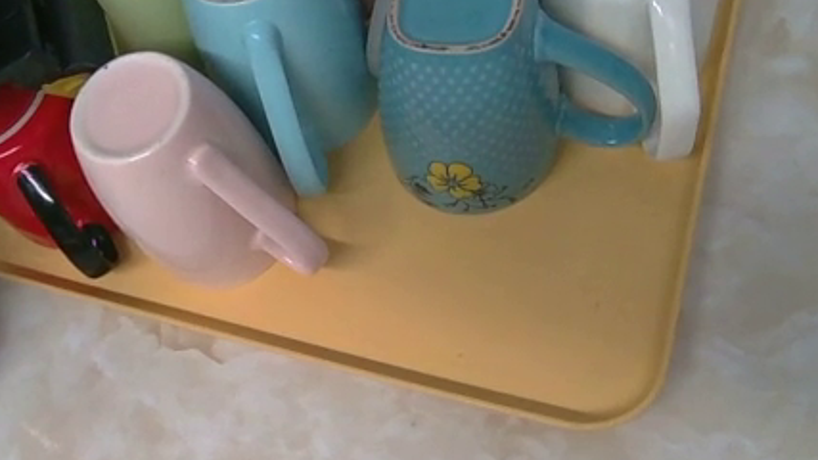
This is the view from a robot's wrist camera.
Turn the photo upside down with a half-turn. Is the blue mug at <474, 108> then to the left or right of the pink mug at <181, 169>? left
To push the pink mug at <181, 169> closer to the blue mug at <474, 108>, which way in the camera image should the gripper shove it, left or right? right
